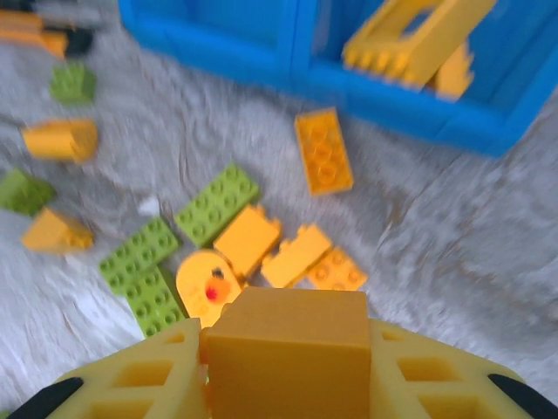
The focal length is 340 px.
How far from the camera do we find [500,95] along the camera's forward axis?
0.24m

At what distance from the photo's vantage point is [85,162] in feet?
1.02

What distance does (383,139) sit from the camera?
0.27 m

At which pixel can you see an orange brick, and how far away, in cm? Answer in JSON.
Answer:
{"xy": [288, 350], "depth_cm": 7.0}

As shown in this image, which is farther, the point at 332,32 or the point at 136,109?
the point at 136,109

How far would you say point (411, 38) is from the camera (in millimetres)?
230

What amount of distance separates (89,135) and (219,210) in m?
0.14

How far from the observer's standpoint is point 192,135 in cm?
30.2

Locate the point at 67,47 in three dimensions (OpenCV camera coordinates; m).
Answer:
(-0.213, -0.162, 0.337)

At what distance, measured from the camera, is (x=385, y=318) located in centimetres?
23.7

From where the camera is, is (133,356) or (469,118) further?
(469,118)

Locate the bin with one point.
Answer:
(262, 44)

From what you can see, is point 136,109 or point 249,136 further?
point 136,109

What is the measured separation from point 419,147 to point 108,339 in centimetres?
28.5

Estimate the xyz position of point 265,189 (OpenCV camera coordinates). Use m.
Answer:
(-0.012, -0.016, 0.277)

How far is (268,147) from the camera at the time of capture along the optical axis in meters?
0.29

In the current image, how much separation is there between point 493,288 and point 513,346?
0.124 feet

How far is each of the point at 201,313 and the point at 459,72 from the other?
0.25 meters

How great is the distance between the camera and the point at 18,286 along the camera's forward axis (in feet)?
0.94
